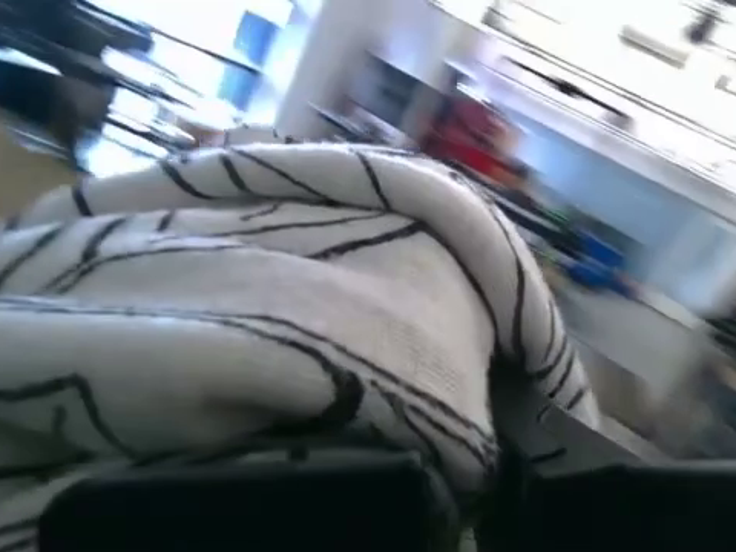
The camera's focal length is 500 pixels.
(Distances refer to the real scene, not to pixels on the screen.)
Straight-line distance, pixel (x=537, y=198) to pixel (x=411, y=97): 3.7 ft.
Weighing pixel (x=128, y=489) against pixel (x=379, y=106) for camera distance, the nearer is pixel (x=128, y=489).
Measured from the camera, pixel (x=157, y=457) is 0.2 ft away.
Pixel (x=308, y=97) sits 12.0 ft from the camera.
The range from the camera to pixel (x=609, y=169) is 10.9 ft.
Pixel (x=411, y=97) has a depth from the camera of 11.3 ft.
